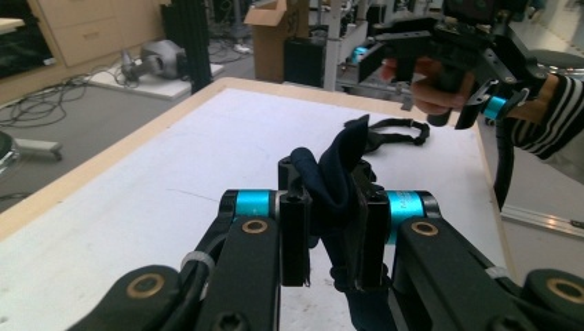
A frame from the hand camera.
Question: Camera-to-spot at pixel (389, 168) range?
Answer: 0.432 m

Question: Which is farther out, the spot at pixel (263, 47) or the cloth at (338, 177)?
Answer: The spot at pixel (263, 47)

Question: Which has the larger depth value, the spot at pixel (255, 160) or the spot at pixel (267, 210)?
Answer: The spot at pixel (255, 160)

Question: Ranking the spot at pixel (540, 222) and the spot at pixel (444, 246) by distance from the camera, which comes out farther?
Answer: The spot at pixel (540, 222)

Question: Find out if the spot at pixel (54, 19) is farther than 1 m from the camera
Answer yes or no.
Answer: Yes

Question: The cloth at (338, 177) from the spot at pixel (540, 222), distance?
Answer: 1.649 m

